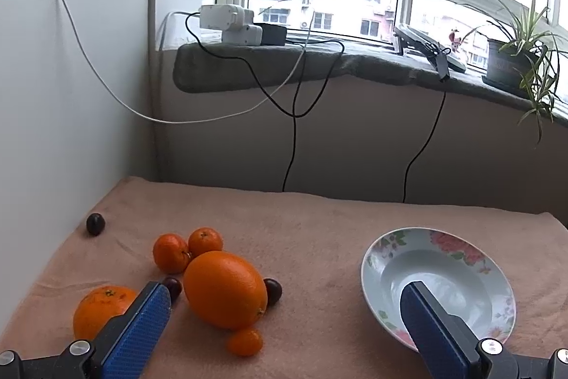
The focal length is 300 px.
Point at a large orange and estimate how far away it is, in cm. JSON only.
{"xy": [224, 289], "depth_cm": 22.5}
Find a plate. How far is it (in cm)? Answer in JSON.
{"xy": [468, 284], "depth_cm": 28.6}
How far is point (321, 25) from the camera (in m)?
1.112
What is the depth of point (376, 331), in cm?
25.0
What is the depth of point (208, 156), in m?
0.558
